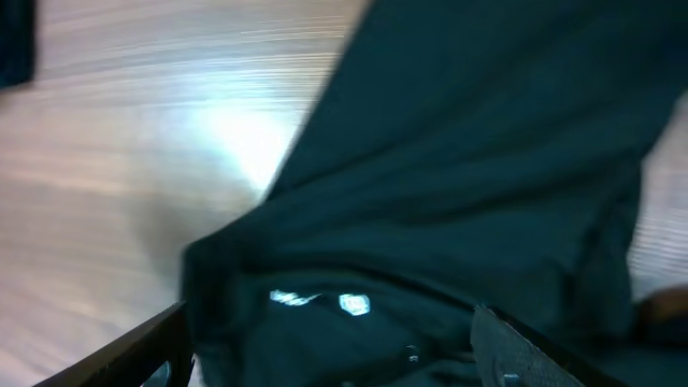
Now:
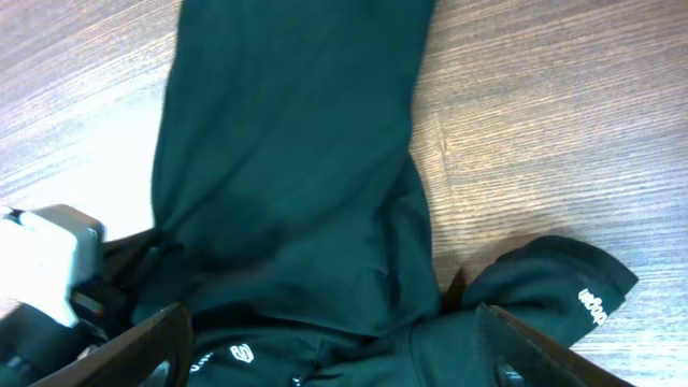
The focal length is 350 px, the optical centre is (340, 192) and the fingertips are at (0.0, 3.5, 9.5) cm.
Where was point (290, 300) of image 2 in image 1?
[440, 270]
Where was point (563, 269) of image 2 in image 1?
out of view
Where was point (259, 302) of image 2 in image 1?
[402, 262]
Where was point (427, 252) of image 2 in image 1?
[624, 266]
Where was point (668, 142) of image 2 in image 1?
out of view
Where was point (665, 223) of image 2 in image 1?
out of view
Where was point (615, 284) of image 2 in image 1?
out of view
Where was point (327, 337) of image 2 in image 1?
[467, 319]
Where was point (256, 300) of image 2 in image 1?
[400, 259]
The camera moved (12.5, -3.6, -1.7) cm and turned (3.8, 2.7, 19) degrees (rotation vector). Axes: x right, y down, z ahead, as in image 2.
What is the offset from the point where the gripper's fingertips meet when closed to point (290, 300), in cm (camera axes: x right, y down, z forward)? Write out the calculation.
Same point in image 1: (440, 270)
Lens distortion: small
Without the rotation = (440, 270) rotated by (-3.8, -2.7, -19) degrees = (448, 259)
Parallax in x = 448 - 290 = 158 px
Pixels from centre = 448 - 340 = 108 px
Depth = (focal length * move right - pixels from centre * move ahead) / parallax = (350 * 12.5 - 108 * (-1.7)) / 158 = (4375 - (-183.6)) / 158 = 4558.6 / 158 = 28.9 cm
Right of the camera = (x - centre x) * depth / focal length = (290 - 340) * 28.9 / 350 = -4.1 cm
Down from the camera = (y - centre y) * depth / focal length = (300 - 192) * 28.9 / 350 = 8.9 cm
From the fingertips = (right, down, depth) - fingertips = (-4.1, 8.9, 28.9) - (0.0, 3.5, 9.5) = (-4.1, 5.4, 19.4) cm
Would the fingertips close on that exact spot? no
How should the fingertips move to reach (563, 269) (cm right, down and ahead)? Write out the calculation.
Same point in image 1: out of view, so can't triangulate
Depth ~ 21.5 cm
Right of the camera ~ 13.9 cm
Down from the camera ~ 4.8 cm
From the fingertips = (right, down, depth) - fingertips = (13.9, 4.8, 21.5) - (0.0, 3.5, 9.5) = (13.9, 1.3, 12.0) cm
Would the fingertips close on that exact spot? no
